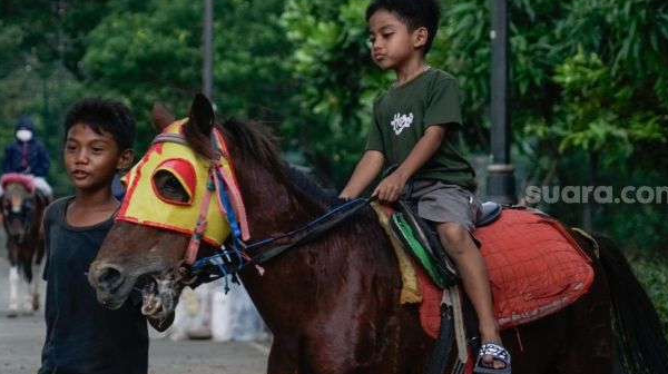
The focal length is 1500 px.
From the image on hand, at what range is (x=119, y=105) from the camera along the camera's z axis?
6.26 metres

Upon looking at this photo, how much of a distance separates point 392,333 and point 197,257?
872 millimetres

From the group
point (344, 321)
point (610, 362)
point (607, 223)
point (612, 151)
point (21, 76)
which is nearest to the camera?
point (344, 321)

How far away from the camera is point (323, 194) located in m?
6.27

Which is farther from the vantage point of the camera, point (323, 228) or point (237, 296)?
point (237, 296)

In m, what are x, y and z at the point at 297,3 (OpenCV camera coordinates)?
(-0.47, -2.39, 19.62)

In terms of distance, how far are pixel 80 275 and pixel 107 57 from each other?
2817cm

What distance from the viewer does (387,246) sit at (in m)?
6.24

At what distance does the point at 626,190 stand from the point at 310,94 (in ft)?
15.6

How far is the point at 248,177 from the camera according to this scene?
19.5 feet

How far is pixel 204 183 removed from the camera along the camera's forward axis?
5753mm

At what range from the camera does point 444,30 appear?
1736cm

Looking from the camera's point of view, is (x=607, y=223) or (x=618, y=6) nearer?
(x=618, y=6)

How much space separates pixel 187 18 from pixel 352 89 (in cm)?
1620

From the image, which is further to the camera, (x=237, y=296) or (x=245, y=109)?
(x=245, y=109)

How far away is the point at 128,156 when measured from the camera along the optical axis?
6.23m

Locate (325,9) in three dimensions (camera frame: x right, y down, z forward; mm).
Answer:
(-106, -2262, 19152)

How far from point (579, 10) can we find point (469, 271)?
816 cm

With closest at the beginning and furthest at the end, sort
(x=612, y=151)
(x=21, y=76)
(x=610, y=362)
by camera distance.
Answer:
(x=610, y=362) < (x=612, y=151) < (x=21, y=76)

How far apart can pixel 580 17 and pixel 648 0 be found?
1.85 meters

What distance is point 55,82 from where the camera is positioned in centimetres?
4671

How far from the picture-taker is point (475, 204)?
6.59 meters

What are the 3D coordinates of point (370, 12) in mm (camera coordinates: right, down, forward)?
(159, -765, 6597)
